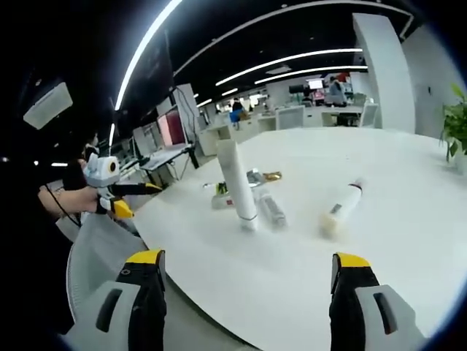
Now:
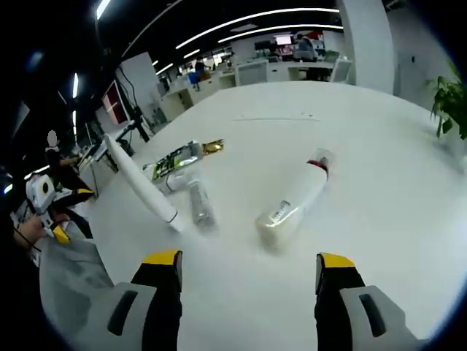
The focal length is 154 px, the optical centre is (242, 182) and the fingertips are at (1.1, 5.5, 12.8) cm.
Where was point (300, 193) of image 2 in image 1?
[345, 202]
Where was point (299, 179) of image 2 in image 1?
[344, 193]
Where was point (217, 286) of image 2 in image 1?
[290, 263]
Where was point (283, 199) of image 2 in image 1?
[336, 203]
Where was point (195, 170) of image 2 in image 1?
[264, 189]
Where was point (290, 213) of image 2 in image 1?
[342, 213]
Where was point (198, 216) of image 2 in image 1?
[277, 215]
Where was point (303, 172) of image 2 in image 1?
[346, 190]
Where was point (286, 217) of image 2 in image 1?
[340, 215]
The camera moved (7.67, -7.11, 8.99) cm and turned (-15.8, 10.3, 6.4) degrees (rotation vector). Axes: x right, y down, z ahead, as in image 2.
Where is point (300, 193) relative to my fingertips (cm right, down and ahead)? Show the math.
In image 1: (345, 202)
Lens distortion: significant, but it mostly cancels in the depth
With the camera's turn undone = (345, 202) rotated by (15.8, -10.3, -6.4) degrees = (309, 150)
Shift in y = 150 - 193 = -43 px
Pixels from centre = 150 - 182 = -32 px
Depth = (focal length * move down - pixels from centre * move ahead) / shift = (154 * (-7.11) - (-32) * 8.99) / (-43) = (-1094.94 - (-287.68)) / (-43) = -807.26 / (-43) = 18.8 cm
Right of the camera: about 7.3 cm
Down from the camera: about 1.4 cm
From the fingertips = (right, down, depth) - fingertips = (7.3, 1.4, 18.8) - (1.1, 5.5, 12.8) = (6.2, -4.1, 6.0) cm
Between the fingers? no
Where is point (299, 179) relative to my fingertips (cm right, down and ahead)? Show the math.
In image 1: (344, 193)
Lens distortion: significant, but it mostly cancels in the depth
With the camera's turn undone = (344, 193) rotated by (15.8, -10.3, -6.4) degrees = (308, 142)
Shift in y = 142 - 179 = -37 px
Pixels from centre = 142 - 182 = -40 px
Depth = (focal length * move down - pixels from centre * move ahead) / shift = (154 * (-7.11) - (-40) * 8.99) / (-37) = (-1094.94 - (-359.6)) / (-37) = -735.34 / (-37) = 19.9 cm
Right of the camera: about 7.7 cm
Down from the camera: about -0.4 cm
From the fingertips = (right, down, depth) - fingertips = (7.7, -0.4, 19.9) - (1.1, 5.5, 12.8) = (6.6, -5.9, 7.1) cm
Between the fingers? no
